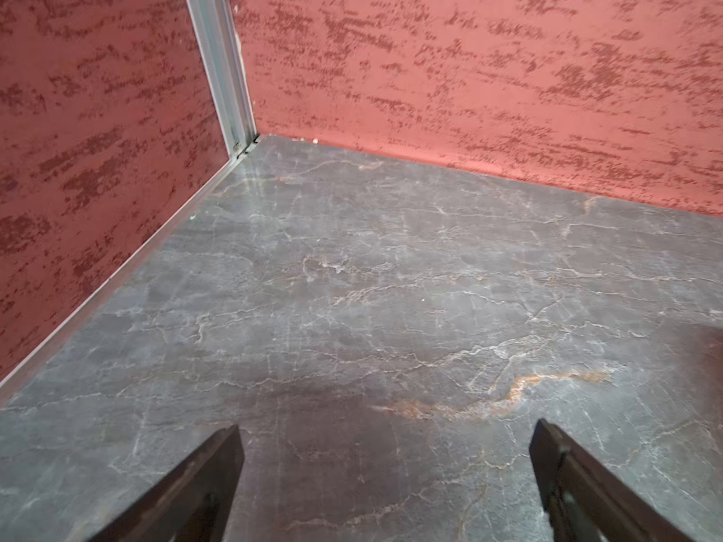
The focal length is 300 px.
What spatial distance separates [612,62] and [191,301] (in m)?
0.470

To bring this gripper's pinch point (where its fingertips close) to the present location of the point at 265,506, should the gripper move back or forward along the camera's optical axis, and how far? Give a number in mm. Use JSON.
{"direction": "forward", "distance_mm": 67}

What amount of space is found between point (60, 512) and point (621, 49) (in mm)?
553

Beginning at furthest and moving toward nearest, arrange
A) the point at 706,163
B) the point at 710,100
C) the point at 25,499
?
1. the point at 706,163
2. the point at 710,100
3. the point at 25,499

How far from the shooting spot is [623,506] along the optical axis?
5.8 cm

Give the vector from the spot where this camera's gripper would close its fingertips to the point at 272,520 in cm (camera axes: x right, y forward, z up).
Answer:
(-5.2, 6.3, -6.8)

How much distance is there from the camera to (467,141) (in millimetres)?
402

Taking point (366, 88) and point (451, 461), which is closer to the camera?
point (451, 461)

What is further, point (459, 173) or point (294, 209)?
point (459, 173)

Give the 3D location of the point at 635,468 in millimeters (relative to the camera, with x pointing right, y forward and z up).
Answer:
(166, 172, -112)

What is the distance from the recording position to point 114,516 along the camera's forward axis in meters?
0.160

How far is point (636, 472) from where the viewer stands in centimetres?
17.0

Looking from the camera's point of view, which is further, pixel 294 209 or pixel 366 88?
pixel 366 88

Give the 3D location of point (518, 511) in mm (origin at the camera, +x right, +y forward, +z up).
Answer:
(86, 159, -122)

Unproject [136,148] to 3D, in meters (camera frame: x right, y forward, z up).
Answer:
(-0.223, 0.322, 0.114)

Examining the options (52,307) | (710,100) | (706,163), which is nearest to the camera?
(52,307)

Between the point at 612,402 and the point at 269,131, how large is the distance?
0.494m

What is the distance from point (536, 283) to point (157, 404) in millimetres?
299

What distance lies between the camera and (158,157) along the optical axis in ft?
1.151

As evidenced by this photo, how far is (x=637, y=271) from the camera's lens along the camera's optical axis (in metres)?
0.280

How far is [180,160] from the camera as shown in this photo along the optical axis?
38.2 centimetres

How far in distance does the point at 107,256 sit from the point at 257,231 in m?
0.148

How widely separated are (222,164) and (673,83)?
565 millimetres

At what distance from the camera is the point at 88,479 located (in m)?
0.170

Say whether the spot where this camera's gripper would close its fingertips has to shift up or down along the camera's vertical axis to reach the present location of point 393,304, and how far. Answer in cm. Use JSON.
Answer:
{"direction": "up", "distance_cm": 2.4}

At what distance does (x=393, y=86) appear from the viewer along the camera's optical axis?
0.381 meters

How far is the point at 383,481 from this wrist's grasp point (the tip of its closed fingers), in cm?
9.4
